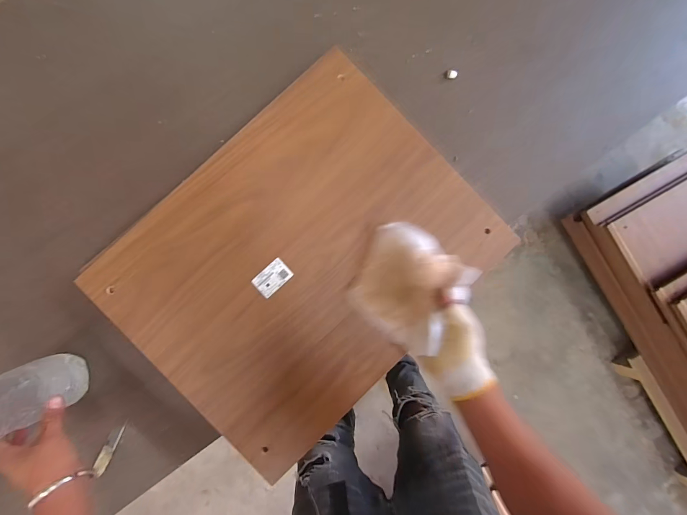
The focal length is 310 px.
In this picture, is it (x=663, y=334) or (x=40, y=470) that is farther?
(x=663, y=334)

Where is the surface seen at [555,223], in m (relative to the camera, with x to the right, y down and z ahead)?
(0.788, -0.125, 1.137)

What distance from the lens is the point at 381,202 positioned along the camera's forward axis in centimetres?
51.8

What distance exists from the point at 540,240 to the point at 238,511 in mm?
1519

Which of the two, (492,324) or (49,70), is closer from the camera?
(49,70)

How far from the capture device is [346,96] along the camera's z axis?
0.521 m

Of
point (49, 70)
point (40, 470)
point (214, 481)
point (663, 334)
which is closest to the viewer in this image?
point (40, 470)

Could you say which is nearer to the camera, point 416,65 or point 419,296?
point 419,296

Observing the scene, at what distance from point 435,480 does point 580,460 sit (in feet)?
3.121

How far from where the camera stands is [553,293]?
117.7cm

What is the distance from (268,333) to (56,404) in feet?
0.989

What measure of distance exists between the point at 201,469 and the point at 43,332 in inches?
33.48

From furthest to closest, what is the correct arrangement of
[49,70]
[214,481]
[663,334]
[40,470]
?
1. [214,481]
2. [663,334]
3. [49,70]
4. [40,470]

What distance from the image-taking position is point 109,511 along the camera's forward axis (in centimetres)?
49.7

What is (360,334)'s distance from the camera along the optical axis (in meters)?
0.516

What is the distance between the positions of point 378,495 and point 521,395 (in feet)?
2.881

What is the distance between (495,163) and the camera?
547mm

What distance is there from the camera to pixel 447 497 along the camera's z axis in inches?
21.90

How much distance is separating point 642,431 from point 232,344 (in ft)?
5.165

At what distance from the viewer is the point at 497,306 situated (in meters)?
1.255

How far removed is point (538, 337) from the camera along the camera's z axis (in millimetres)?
1195

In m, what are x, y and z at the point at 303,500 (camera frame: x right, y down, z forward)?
(-0.077, 0.475, 0.597)

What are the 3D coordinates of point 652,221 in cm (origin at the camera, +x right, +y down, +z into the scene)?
(95.2, -11.0, 94.2)
